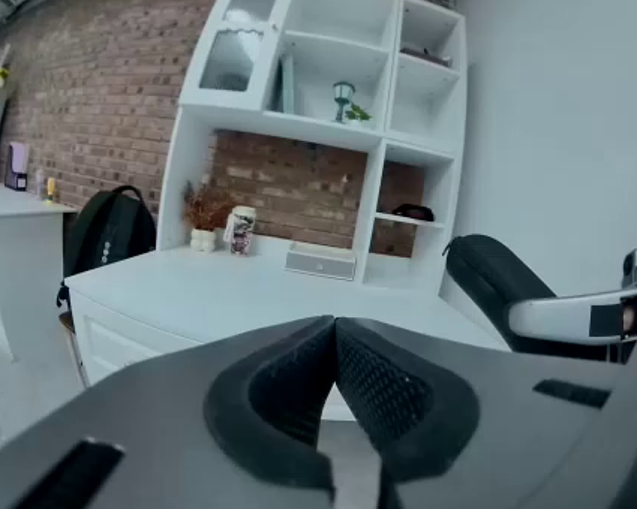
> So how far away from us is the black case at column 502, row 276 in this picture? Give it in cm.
14.9
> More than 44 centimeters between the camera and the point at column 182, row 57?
Yes.
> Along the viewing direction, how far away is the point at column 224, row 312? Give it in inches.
18.5
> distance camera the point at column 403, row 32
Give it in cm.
68.0
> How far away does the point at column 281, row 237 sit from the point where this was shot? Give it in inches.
40.1
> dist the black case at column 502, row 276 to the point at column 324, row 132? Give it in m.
0.720
